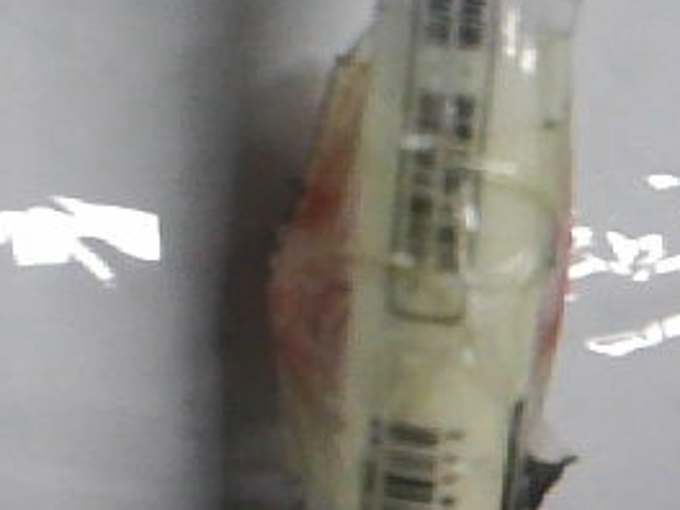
Q1. is point (24, 428) further away than 6.3 cm from cam
(Y/N)
A1. Y

Q2. Report the point-to-point distance between point (493, 372) and the point seen at (444, 253). Reply in plain English.
A2. The distance from point (493, 372) to the point seen at (444, 253) is 1 cm.

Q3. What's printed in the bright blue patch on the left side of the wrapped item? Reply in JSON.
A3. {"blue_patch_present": false, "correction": "the patch on the left side of the item is reddish, not blue", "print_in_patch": "none legible"}

Q4. More than 4 cm between the camera and point (493, 372)? (Y/N)
A4. Y

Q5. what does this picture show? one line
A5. A blurry close-up of a pale, shiny wrapped item with dark printing and reddish sides against a grey background.

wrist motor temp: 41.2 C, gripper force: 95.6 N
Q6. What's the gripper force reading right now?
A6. The gripper force reads 95.6 N.

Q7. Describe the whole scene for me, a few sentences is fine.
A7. A blurry close-up shows a pale yellowish item standing roughly upright in frame, with dark printed markings and what looks like clear wrapping, plus reddish patches along its sides. The background is a plain grey surface with bright white glare spots on the left and right. A dark shadow runs down the left side of the item.

Q8. What distance separates point (189, 482) from the camera? Reply in plain English.
A8. The camera sees point (189, 482) at a depth of 11 cm.

